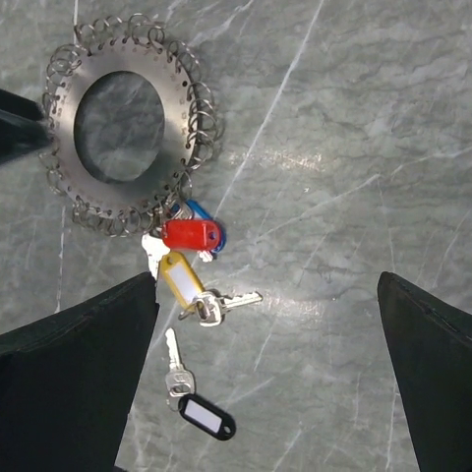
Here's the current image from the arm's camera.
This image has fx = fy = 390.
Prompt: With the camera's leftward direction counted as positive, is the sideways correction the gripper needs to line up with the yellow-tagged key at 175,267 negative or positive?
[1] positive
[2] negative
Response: 1

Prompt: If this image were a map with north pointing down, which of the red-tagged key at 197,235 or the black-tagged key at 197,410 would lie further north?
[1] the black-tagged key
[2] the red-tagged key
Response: 1

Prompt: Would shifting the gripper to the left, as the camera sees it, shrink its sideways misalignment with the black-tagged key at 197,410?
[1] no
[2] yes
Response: 2

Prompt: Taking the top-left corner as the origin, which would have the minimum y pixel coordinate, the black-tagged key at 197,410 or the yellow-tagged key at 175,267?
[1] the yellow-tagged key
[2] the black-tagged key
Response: 1

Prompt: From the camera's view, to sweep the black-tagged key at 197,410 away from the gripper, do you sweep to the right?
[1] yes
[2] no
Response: 2

